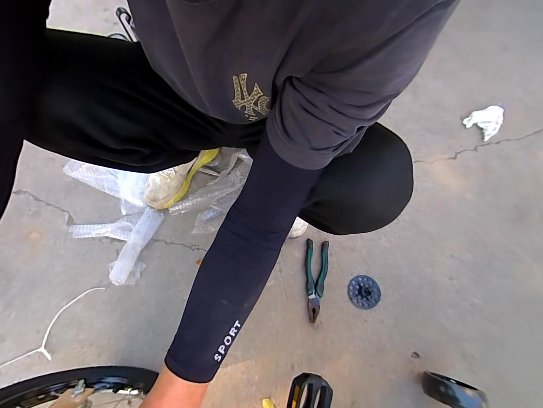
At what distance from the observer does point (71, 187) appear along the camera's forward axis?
2.288 feet

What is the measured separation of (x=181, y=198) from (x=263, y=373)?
0.479 metres

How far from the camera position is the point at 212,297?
26.8 cm

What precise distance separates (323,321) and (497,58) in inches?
41.15

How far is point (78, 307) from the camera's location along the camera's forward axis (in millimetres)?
575

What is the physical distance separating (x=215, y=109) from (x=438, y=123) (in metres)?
0.722

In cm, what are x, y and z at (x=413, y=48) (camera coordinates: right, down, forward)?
(10.4, -11.4, 17.3)

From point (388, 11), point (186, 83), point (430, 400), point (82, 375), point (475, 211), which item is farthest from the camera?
point (475, 211)

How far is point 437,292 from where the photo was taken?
57.1 centimetres

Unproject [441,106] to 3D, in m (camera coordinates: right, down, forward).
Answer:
(0.531, -0.304, 0.744)

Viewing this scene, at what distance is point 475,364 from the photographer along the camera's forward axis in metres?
0.530

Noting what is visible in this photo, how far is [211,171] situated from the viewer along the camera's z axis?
696 millimetres

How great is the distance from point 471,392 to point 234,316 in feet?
1.629

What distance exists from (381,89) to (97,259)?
28.80 inches

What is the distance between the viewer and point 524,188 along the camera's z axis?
588mm

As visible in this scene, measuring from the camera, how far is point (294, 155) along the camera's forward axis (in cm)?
23.0

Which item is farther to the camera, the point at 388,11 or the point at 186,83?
the point at 186,83

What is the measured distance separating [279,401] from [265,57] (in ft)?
2.079

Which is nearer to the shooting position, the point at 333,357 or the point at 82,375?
the point at 82,375

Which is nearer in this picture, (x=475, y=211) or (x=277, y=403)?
(x=277, y=403)

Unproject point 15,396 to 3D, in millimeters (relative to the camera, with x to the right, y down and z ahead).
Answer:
(-399, 301, 371)

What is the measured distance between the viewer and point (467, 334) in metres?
0.547

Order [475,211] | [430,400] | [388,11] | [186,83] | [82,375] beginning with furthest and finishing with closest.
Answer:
[475,211] → [430,400] → [82,375] → [186,83] → [388,11]
